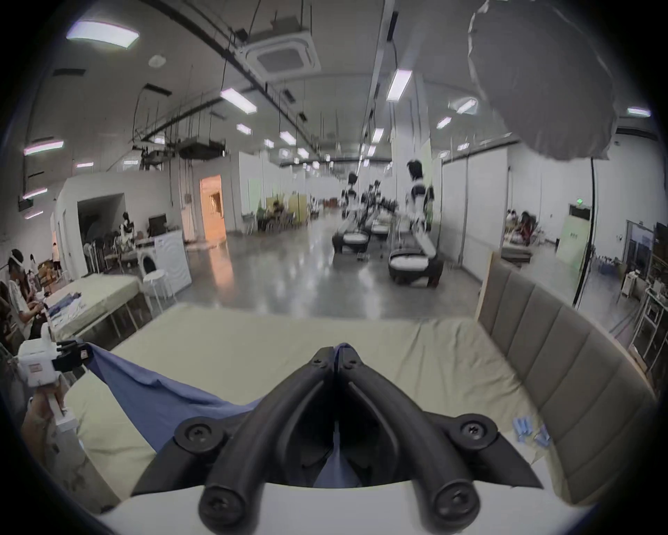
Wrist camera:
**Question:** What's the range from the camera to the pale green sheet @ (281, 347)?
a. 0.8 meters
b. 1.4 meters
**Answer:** a.

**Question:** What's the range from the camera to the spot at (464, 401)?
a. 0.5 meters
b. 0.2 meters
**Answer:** a.

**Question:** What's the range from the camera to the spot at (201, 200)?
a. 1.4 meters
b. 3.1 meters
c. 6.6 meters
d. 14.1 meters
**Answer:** c.

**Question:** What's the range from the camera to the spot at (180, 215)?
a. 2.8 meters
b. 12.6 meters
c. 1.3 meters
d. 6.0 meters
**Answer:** d.

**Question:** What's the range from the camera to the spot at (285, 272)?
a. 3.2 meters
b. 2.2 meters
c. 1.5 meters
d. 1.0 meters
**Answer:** a.

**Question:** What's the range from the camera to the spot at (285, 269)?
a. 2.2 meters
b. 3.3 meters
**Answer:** b.

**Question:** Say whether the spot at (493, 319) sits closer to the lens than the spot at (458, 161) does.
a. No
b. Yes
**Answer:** b.

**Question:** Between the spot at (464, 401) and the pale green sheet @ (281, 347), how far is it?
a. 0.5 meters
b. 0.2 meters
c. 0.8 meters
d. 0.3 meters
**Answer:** c.

